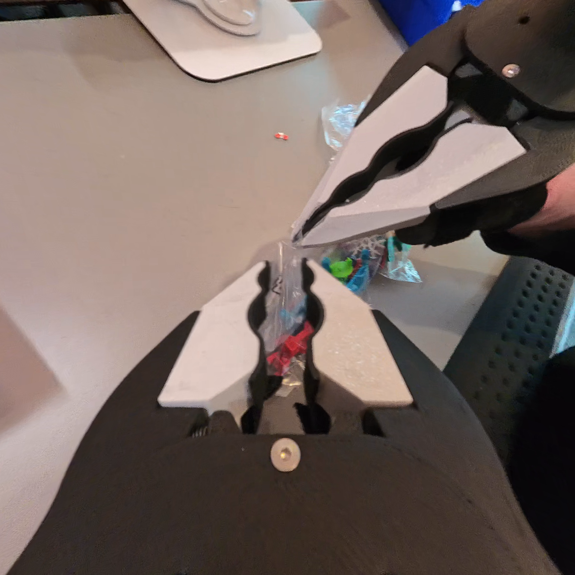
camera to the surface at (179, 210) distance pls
about 0.209 m
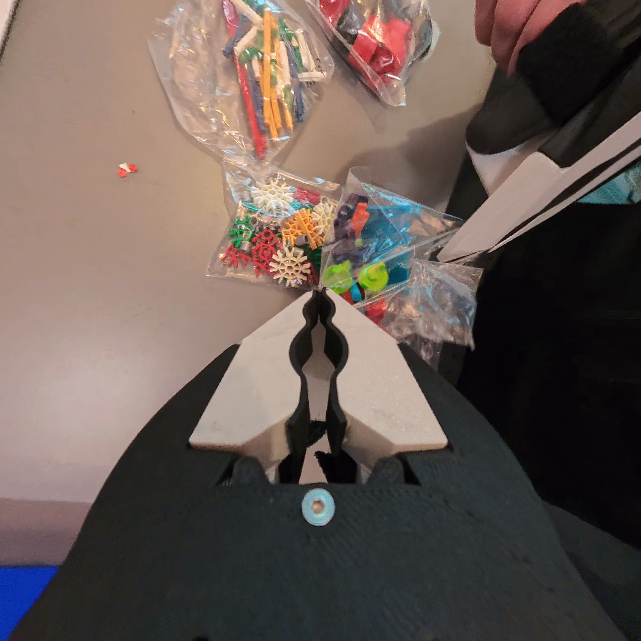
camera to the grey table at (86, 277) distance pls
about 0.217 m
